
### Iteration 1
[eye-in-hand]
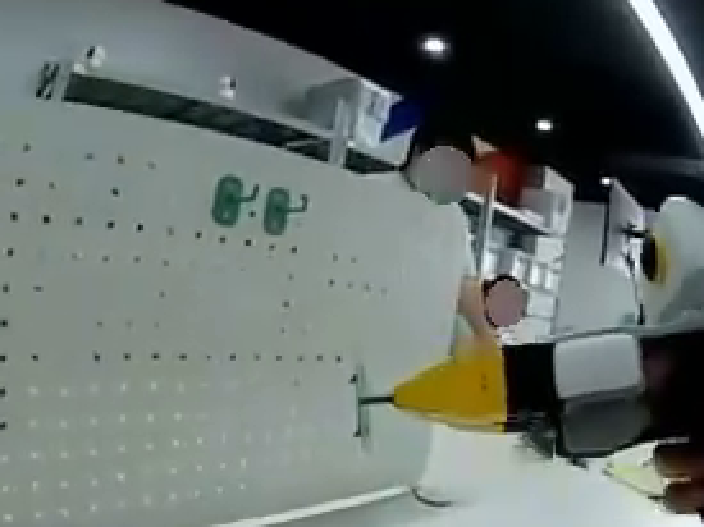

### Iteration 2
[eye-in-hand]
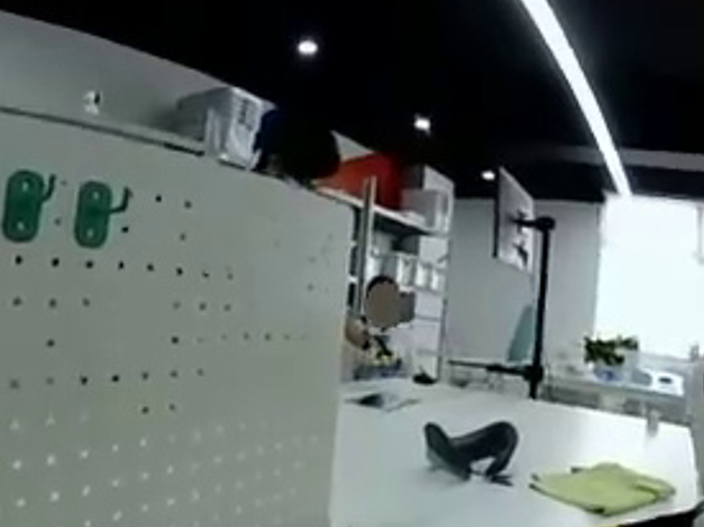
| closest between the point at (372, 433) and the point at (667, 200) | the point at (372, 433) |
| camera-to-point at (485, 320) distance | 545.9 cm |
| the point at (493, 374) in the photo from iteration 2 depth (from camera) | 228.3 cm |
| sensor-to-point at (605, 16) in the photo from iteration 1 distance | 296.1 cm |
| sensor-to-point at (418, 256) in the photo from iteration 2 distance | 496.0 cm |
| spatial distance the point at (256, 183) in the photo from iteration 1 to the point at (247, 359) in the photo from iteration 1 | 16.1 cm |
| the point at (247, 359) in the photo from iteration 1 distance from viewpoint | 48.4 cm |
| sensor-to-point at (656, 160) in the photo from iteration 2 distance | 442.5 cm |
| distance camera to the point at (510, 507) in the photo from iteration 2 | 70.3 cm |
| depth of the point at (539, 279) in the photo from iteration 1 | 488.2 cm |
